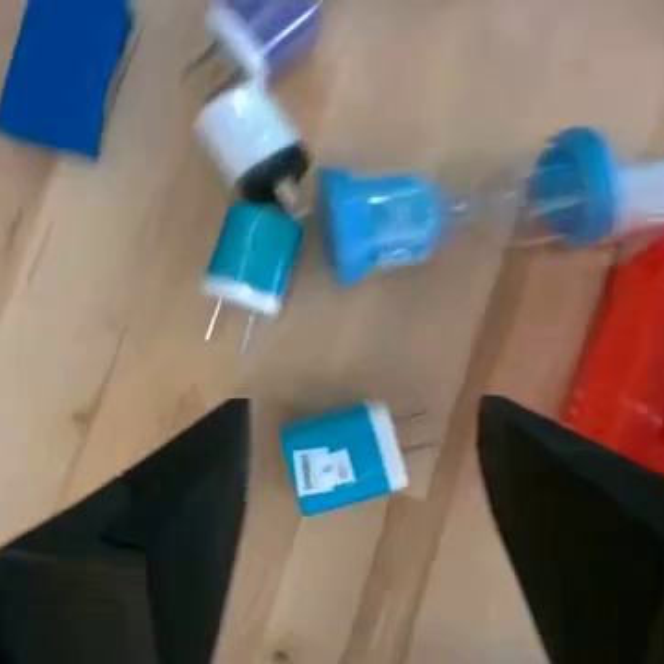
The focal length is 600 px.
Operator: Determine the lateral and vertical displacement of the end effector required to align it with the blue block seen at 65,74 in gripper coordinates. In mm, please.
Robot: You'd move 103 millimetres left and 65 millimetres up.
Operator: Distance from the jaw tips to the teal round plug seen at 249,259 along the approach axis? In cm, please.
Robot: Something like 10.4 centimetres.
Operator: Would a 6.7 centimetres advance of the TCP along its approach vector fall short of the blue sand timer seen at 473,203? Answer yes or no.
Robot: yes
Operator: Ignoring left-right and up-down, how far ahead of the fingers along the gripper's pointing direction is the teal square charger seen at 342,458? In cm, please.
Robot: Approx. 7.9 centimetres.
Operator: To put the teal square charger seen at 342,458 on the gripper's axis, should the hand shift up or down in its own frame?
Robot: Move the gripper down.
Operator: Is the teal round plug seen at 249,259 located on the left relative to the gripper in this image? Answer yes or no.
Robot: yes
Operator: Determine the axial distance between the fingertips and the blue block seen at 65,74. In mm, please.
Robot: I'd say 139 millimetres.
